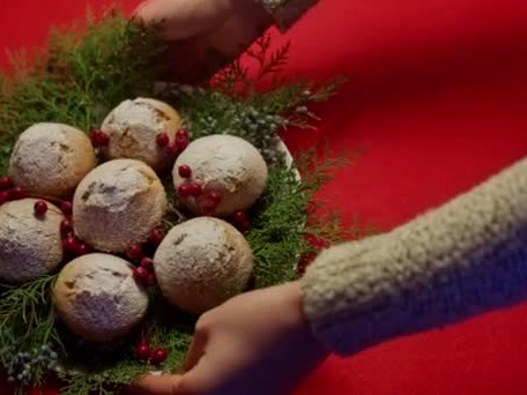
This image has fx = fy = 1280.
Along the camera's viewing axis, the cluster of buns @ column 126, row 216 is 92.7 cm out.
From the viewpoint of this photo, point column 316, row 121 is 106.7 cm away.
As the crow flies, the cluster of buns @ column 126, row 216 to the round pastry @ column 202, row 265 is 7.1 cm.
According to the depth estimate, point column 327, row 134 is 106.3 cm from the camera.
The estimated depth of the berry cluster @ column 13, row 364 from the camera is 90.9 cm.
